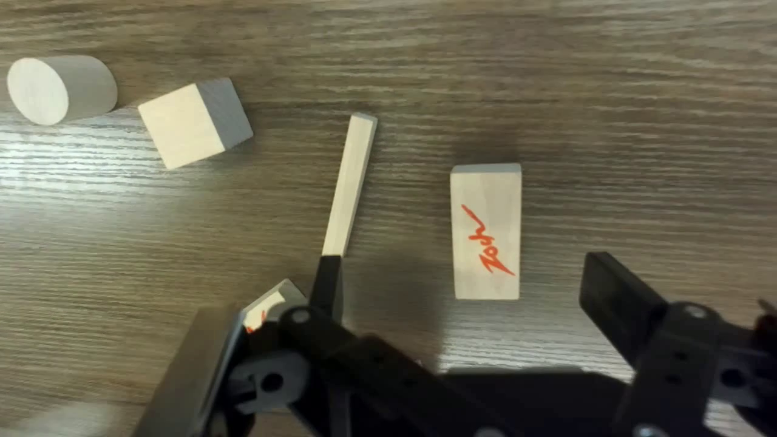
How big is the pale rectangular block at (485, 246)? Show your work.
Actual span ≈ 5.9 cm
Opposite edges: (485, 164), (485, 298)
Apparent span = 298 − 164 = 134 px
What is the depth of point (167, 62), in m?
0.203
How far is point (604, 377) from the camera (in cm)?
9.5
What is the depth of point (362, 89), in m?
0.191
